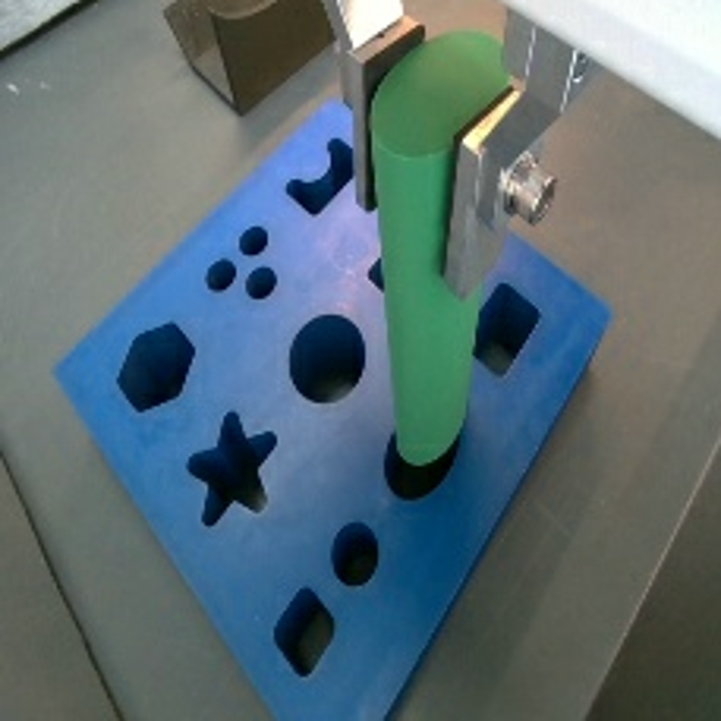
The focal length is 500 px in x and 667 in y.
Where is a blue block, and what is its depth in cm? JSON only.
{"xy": [329, 587], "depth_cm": 22.5}
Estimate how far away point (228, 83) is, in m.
0.45
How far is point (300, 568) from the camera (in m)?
0.23
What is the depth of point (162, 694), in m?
0.25
